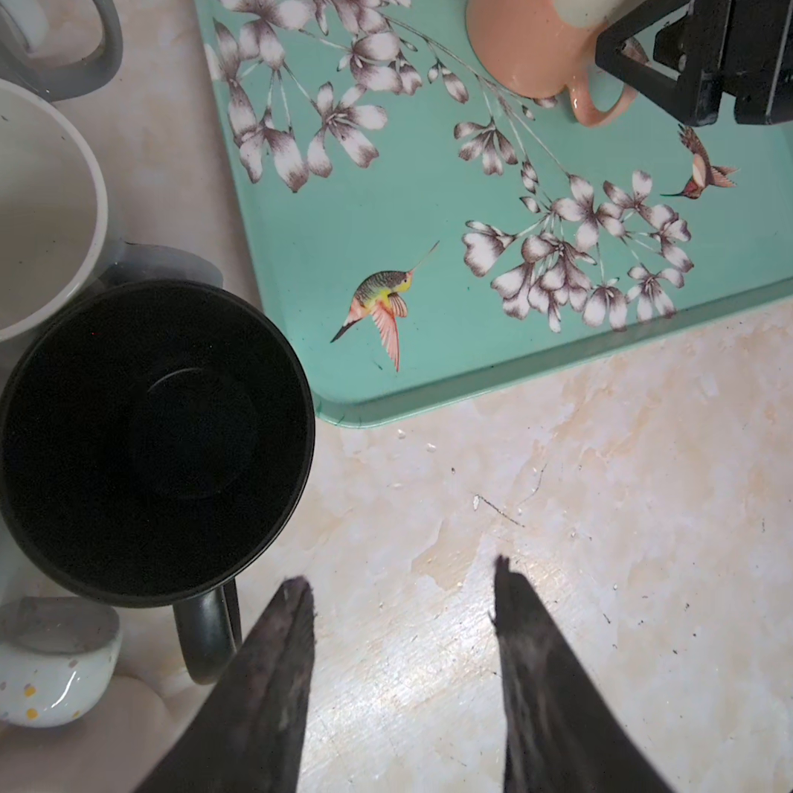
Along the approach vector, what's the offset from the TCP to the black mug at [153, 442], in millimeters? 126 mm.
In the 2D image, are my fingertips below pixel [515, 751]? No.
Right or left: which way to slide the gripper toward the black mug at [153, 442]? Left.
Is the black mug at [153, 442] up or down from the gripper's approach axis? Down.
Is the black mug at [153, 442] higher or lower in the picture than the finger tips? Higher.
